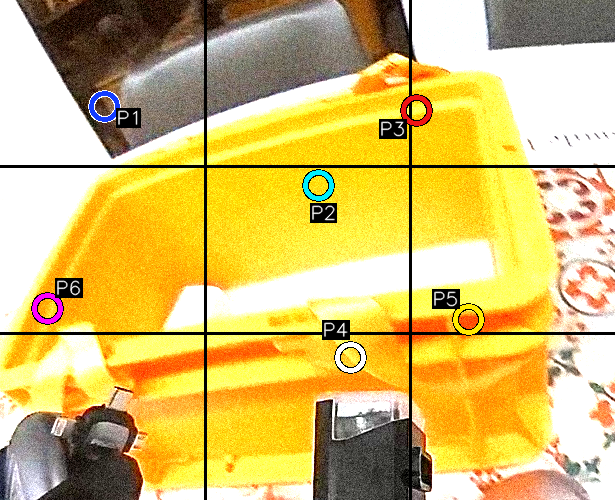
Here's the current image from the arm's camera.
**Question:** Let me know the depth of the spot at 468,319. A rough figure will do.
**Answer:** 19 cm

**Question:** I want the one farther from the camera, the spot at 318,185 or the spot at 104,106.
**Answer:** the spot at 104,106

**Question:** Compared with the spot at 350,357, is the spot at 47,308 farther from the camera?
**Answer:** yes

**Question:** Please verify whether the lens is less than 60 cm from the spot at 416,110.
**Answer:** yes

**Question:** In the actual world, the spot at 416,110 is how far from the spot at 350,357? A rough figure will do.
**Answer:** 19 cm

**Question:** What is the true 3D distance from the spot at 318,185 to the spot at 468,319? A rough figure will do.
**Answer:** 19 cm

